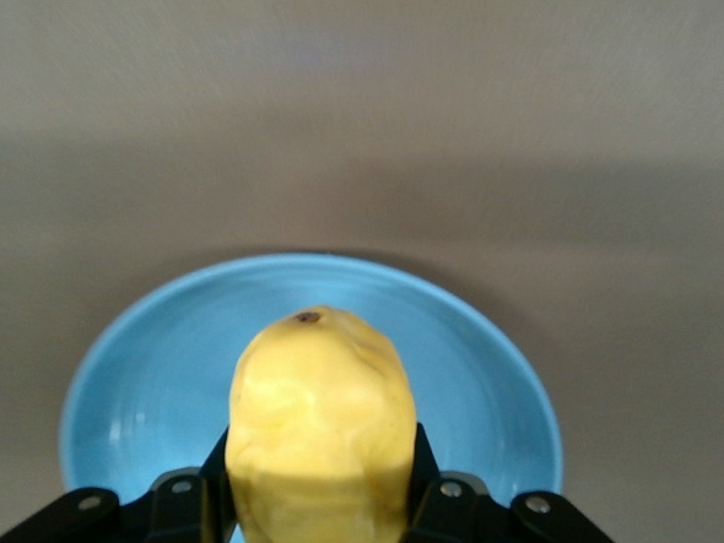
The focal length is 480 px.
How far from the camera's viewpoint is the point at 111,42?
0.16 m

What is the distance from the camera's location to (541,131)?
16.8cm

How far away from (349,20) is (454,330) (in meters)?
0.12

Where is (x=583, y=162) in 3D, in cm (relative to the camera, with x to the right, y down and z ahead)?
(8.0, -3.9, 17.1)

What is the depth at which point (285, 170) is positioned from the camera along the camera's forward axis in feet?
0.57

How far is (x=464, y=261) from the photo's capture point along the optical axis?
18.3cm

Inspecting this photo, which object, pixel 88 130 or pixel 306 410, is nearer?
pixel 306 410

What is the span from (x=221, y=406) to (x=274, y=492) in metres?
0.10

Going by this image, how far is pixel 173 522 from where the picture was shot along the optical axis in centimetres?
10.1

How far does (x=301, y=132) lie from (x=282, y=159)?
12 millimetres

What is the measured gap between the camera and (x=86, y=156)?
17.2 cm

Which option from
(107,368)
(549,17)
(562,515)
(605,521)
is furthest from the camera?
(605,521)

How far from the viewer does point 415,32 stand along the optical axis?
15.8 cm

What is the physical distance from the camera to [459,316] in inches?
6.88

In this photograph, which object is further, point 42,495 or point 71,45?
point 42,495

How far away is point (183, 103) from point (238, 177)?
31 mm

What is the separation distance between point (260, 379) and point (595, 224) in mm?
136

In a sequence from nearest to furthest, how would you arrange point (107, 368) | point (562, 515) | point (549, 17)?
point (562, 515)
point (549, 17)
point (107, 368)

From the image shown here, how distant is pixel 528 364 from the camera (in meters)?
0.18

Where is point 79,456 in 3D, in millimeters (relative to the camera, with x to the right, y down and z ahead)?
(-114, 74, 188)

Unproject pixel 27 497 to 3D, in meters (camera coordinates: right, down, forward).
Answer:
(-0.160, 0.108, 0.224)

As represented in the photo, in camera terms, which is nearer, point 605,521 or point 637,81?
point 637,81

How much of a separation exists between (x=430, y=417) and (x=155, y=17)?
18.0 centimetres
